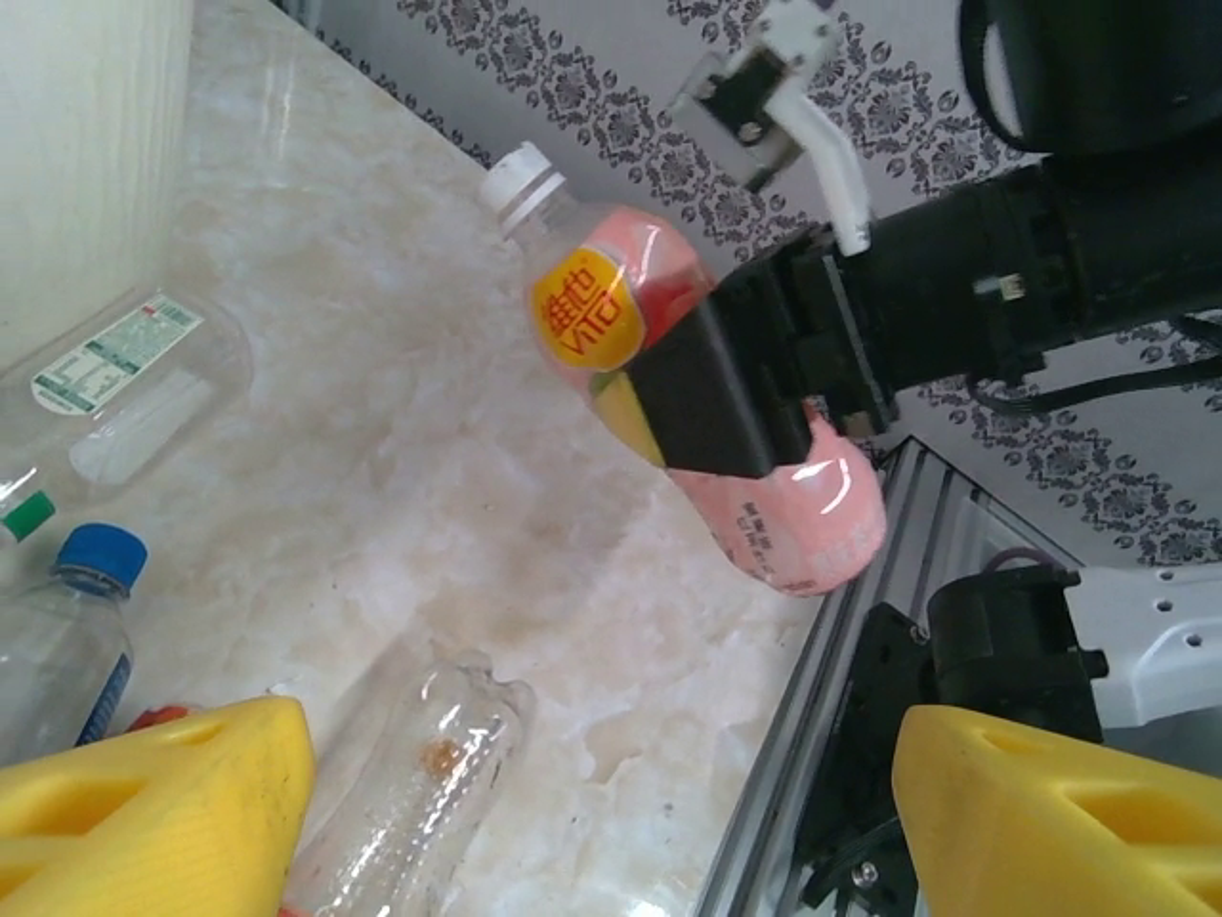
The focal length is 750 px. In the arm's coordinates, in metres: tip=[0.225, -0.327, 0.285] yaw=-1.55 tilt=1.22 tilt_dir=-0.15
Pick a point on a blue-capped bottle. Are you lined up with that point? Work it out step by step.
Blue-capped bottle: pixel (65, 648)
Where the gripper would land if it went straight down: below the picture
Offset right in the picture ≈ -0.125 m
Offset up in the picture ≈ 0.112 m
Picture right, in the arm's axes = (cos(yaw), sin(yaw)) = (cos(-1.55), sin(-1.55)) = (0.021, -1.000)
Picture up, in the arm's axes = (-sin(yaw), cos(yaw)) = (1.000, 0.021)
Move = offset right * picture right + offset up * picture up = -0.125 * (0.021, -1.000) + 0.112 * (1.000, 0.021) = (0.109, 0.127) m
New position = tip + move = (0.225, -0.327) + (0.109, 0.127) = (0.334, -0.200) m
Length of the move = sqrt(0.109^2 + 0.127^2) = 0.167 m
Lined up (within 0.02 m)? 0.167 >= 0.02, so no
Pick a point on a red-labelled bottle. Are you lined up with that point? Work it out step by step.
Red-labelled bottle: pixel (617, 276)
Where the gripper would land if it went straight down: below the picture
Offset right in the picture ≈ 0.026 m
Offset up in the picture ≈ 0.180 m
Picture right, in the arm's axes = (cos(yaw), sin(yaw)) = (cos(-1.55), sin(-1.55)) = (0.021, -1.000)
Picture up, in the arm's axes = (-sin(yaw), cos(yaw)) = (1.000, 0.021)
Move = offset right * picture right + offset up * picture up = 0.026 * (0.021, -1.000) + 0.180 * (1.000, 0.021) = (0.181, -0.022) m
New position = tip + move = (0.225, -0.327) + (0.181, -0.022) = (0.406, -0.349) m
Length of the move = sqrt(0.181^2 + (-0.022)^2) = 0.182 m
Lined up (within 0.02 m)? 0.182 >= 0.02, so no
